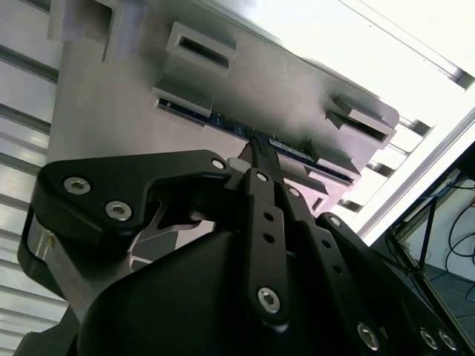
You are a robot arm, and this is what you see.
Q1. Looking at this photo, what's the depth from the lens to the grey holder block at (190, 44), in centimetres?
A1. 15.9 cm

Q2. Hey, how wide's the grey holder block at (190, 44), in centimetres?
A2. 1.5 cm

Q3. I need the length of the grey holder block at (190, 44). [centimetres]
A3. 3.7 cm

